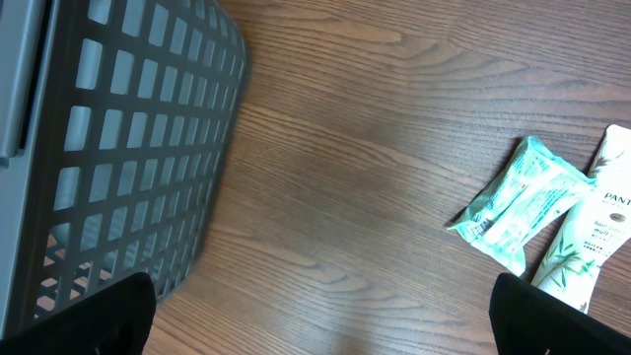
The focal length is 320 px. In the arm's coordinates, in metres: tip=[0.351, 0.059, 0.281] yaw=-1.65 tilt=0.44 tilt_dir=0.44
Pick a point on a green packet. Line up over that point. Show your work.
Green packet: pixel (539, 185)
Spot straight below the gripper: (371, 188)
Error right in the image ≈ 0.165 m
Error up in the image ≈ 0.010 m
Image right, in the arm's axes = (cos(yaw), sin(yaw)) = (cos(-1.65), sin(-1.65)) = (-0.079, -0.997)
Image up, in the arm's axes = (-sin(yaw), cos(yaw)) = (0.997, -0.079)
Move = error right × image right + error up × image up = 0.165 × (-0.079, -0.997) + 0.010 × (0.997, -0.079) = (-0.003, -0.165) m
Target = tip + move = (0.351, 0.059) + (-0.003, -0.165) = (0.348, -0.106) m
Distance to move = √((-0.003)² + (-0.165)²) = 0.165 m
Lined up before the move (within 0.02 m)? 0.165 ≥ 0.02, so no
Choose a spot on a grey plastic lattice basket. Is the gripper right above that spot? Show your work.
Grey plastic lattice basket: pixel (136, 75)
Spot straight below the gripper: (371, 188)
Error right in the image ≈ -0.139 m
Error up in the image ≈ 0.090 m
Image right, in the arm's axes = (cos(yaw), sin(yaw)) = (cos(-1.65), sin(-1.65)) = (-0.079, -0.997)
Image up, in the arm's axes = (-sin(yaw), cos(yaw)) = (0.997, -0.079)
Move = error right × image right + error up × image up = -0.139 × (-0.079, -0.997) + 0.090 × (0.997, -0.079) = (0.101, 0.131) m
Target = tip + move = (0.351, 0.059) + (0.101, 0.131) = (0.452, 0.190) m
Distance to move = √(0.101² + 0.131²) = 0.165 m
Lined up (within 0.02 m)? 0.165 ≥ 0.02, so no
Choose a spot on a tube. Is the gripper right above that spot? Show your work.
Tube: pixel (595, 232)
Spot straight below the gripper: (371, 188)
Error right in the image ≈ 0.220 m
Error up in the image ≈ -0.035 m
Image right, in the arm's axes = (cos(yaw), sin(yaw)) = (cos(-1.65), sin(-1.65)) = (-0.079, -0.997)
Image up, in the arm's axes = (-sin(yaw), cos(yaw)) = (0.997, -0.079)
Move = error right × image right + error up × image up = 0.220 × (-0.079, -0.997) + (-0.035) × (0.997, -0.079) = (-0.052, -0.217) m
Target = tip + move = (0.351, 0.059) + (-0.052, -0.217) = (0.299, -0.158) m
Distance to move = √((-0.052)² + (-0.217)²) = 0.223 m
Lined up (within 0.02 m)? 0.223 ≥ 0.02, so no
